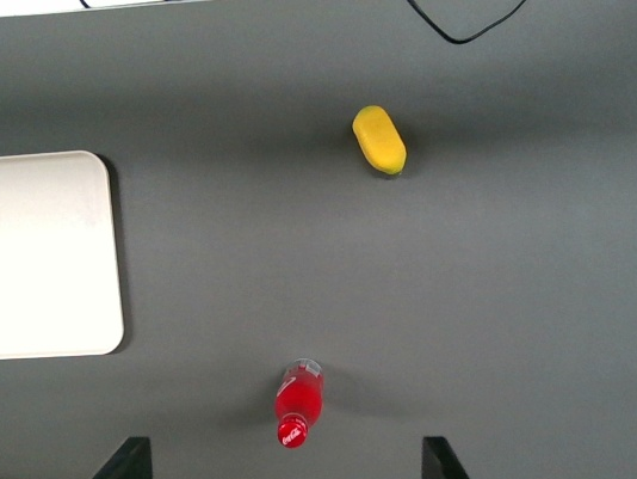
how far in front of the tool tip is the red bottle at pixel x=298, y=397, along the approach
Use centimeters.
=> 31.8 centimeters
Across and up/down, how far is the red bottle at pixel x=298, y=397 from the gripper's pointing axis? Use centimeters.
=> left by 0.5 centimeters; down by 10.4 centimeters
